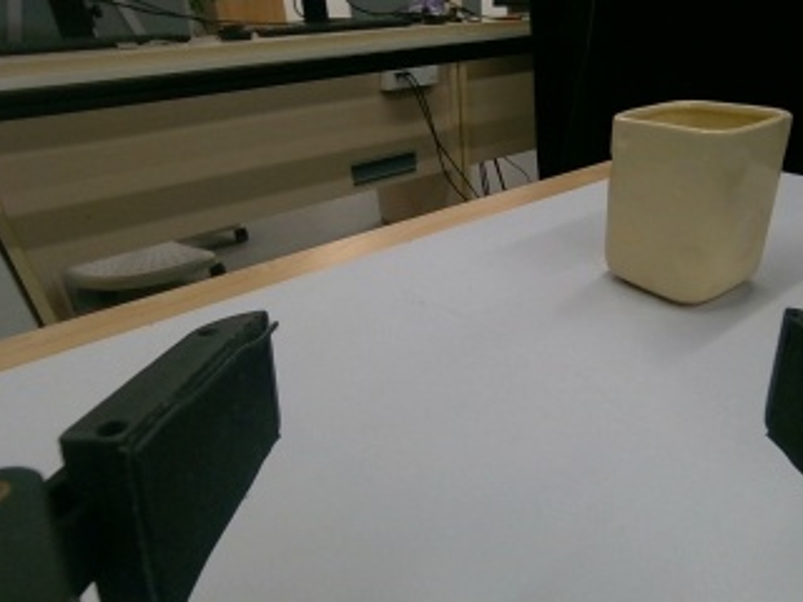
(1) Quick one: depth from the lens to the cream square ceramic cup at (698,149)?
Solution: 28.6 cm
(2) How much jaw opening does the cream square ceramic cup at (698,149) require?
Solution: 9.3 cm
